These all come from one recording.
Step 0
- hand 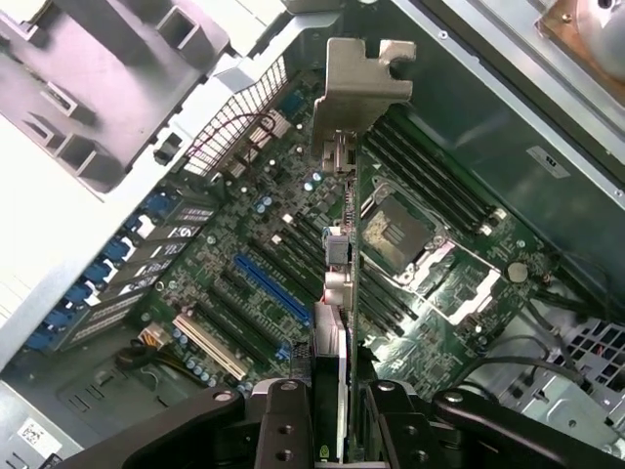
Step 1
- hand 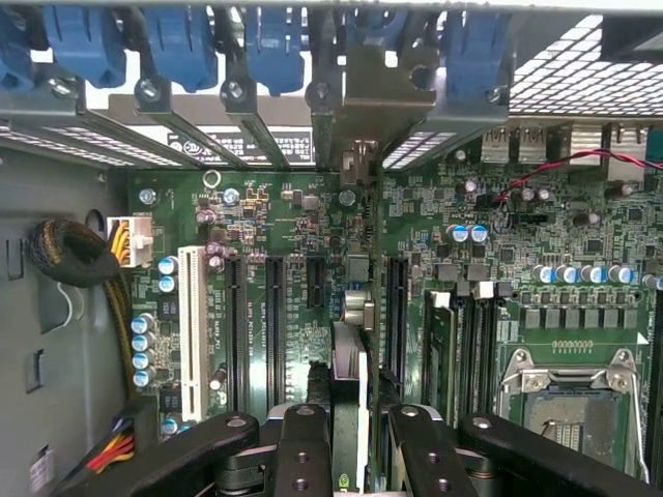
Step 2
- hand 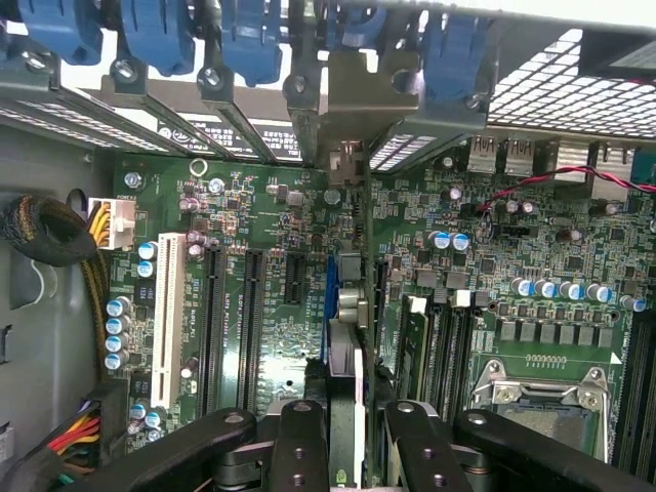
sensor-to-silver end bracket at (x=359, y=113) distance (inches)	3.8
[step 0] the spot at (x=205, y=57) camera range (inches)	15.0
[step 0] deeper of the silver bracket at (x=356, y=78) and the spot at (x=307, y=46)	spot at (x=307, y=46)
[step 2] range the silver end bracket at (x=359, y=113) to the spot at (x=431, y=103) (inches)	0.7
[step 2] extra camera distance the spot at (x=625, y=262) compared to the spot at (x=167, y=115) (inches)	3.7
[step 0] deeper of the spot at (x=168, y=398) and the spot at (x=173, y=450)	spot at (x=168, y=398)
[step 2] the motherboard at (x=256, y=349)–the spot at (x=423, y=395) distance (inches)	3.6
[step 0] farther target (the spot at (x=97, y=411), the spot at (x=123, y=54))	spot at (x=123, y=54)
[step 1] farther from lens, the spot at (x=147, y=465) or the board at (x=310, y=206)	board at (x=310, y=206)
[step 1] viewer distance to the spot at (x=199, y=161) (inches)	7.1
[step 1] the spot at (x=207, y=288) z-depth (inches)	8.2
